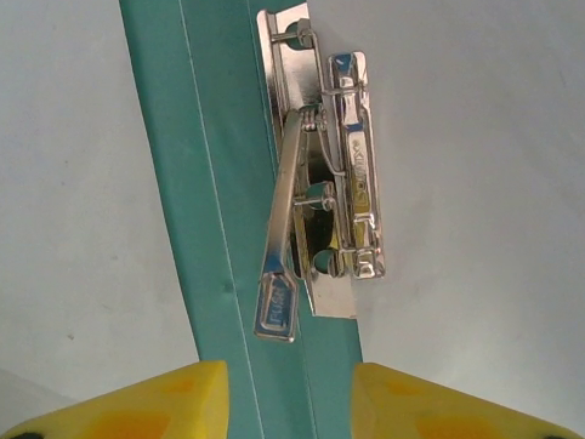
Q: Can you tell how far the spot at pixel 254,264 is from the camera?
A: 6.3in
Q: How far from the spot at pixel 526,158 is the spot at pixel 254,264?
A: 3.6in
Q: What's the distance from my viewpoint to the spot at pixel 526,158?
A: 5.8in
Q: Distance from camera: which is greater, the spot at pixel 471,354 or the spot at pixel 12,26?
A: the spot at pixel 471,354
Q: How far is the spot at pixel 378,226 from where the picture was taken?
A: 6.0in
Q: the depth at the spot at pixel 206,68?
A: 5.7in
